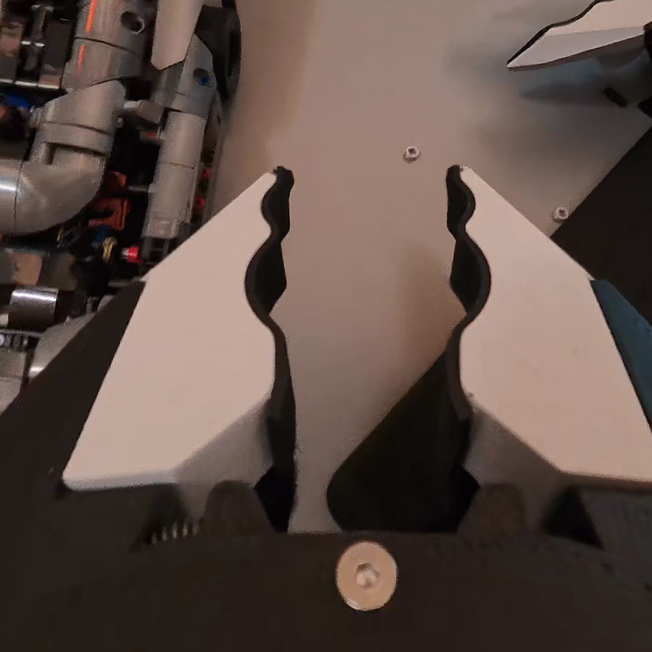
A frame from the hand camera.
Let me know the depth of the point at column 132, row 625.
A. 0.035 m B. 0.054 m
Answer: B. 0.054 m
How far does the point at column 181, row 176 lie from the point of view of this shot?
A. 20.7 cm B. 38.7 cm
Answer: A. 20.7 cm
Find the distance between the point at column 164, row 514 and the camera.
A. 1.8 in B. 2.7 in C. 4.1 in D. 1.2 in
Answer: B. 2.7 in
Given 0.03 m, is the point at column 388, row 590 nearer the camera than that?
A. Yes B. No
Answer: B. No
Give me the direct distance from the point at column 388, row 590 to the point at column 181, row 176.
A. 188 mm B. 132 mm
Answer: A. 188 mm
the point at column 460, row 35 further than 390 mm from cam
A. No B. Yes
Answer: A. No
